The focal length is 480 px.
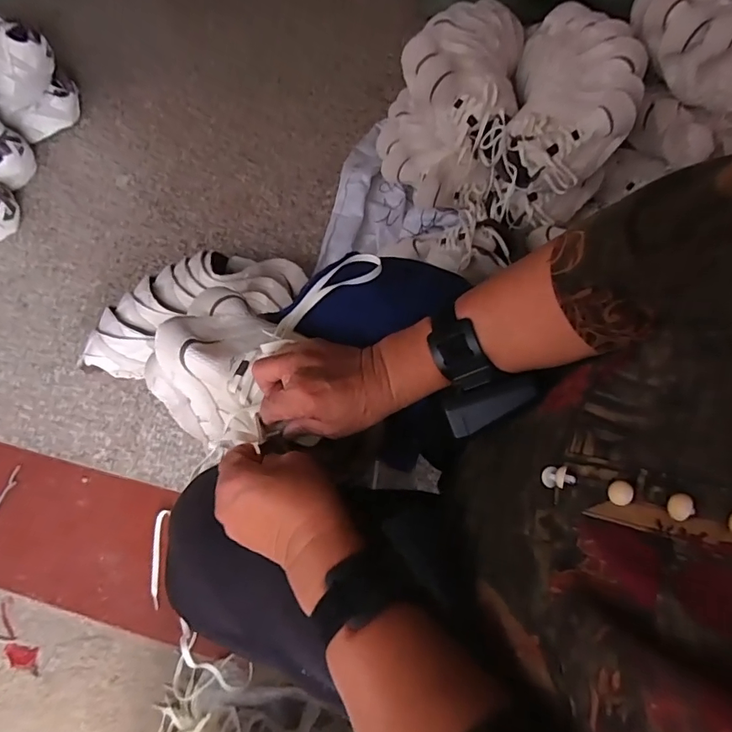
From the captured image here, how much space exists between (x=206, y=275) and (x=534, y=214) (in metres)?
0.617

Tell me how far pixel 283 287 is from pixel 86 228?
1.659 feet

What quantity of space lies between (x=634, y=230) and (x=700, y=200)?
36 millimetres

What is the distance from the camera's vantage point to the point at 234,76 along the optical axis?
1189mm

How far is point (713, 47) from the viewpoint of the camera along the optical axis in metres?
0.688

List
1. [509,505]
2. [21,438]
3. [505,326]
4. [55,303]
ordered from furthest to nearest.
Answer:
[55,303]
[21,438]
[505,326]
[509,505]

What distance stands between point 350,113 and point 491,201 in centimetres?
44.9

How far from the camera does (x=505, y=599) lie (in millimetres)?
296

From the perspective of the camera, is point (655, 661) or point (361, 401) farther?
point (361, 401)

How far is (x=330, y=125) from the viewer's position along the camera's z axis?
3.706 ft

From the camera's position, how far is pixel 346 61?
1193 mm

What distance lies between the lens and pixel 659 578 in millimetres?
189

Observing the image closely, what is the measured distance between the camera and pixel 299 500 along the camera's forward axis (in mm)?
329

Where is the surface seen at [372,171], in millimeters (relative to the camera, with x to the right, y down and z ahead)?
(14, -432, 1049)

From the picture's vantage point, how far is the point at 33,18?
1.178 meters

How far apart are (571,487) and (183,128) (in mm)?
1248

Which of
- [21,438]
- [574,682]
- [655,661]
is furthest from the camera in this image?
[21,438]

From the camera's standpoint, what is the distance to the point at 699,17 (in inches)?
28.17

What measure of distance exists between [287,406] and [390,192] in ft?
2.549

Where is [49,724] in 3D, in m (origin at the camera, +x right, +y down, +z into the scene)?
(-0.480, 0.540, 0.738)

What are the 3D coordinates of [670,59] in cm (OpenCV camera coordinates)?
(47.4, -48.0, 74.0)

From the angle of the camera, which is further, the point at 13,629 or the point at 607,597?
the point at 13,629

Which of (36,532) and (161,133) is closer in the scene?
(36,532)
